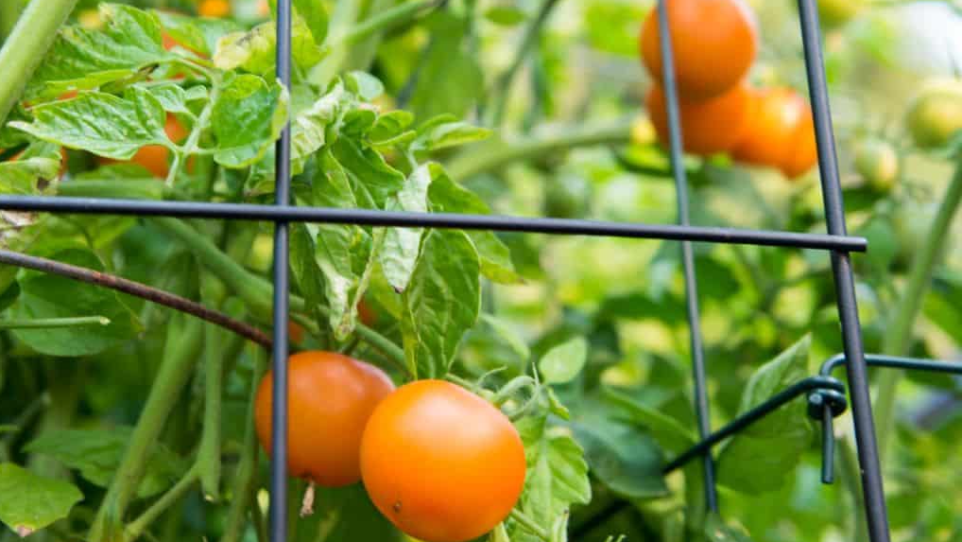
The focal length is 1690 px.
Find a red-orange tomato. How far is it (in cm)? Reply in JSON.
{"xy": [441, 462], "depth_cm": 39.8}
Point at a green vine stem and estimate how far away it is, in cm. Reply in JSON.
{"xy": [148, 428], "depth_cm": 46.4}
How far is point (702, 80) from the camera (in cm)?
62.3
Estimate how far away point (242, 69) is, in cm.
42.4
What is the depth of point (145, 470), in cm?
46.4
